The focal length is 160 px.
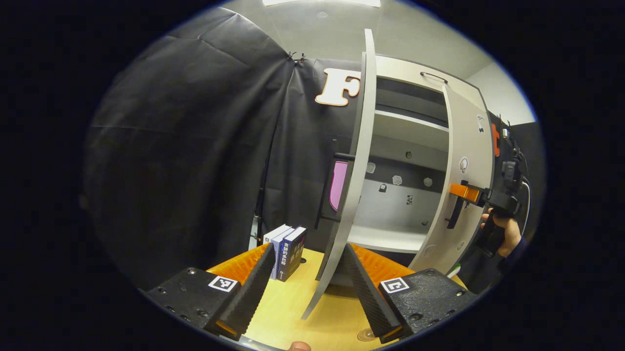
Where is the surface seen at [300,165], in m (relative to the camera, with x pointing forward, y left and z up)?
(0.735, 0.055, 0.068)

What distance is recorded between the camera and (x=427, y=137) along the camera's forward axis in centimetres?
45.3

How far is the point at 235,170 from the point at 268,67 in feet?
1.736

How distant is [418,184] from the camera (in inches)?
22.49

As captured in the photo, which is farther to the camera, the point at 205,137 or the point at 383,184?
the point at 383,184

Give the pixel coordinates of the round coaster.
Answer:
(365,334)

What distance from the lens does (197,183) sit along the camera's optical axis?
0.391m

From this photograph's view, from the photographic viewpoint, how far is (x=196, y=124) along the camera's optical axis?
32.5 centimetres

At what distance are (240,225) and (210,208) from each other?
0.202 metres

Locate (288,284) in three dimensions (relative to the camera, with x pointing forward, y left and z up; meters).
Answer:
(0.495, 0.098, -0.497)

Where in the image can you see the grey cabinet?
[405,146]

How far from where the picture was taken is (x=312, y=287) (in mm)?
496

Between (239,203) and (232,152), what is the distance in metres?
0.246

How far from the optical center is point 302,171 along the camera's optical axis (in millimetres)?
739

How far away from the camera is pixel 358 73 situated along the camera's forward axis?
2.059ft

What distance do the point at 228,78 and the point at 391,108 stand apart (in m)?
0.682

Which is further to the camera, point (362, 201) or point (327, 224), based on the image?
point (327, 224)

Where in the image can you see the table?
(288, 312)

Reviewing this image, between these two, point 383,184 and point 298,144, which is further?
point 298,144

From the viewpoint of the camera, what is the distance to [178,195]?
33.1 centimetres
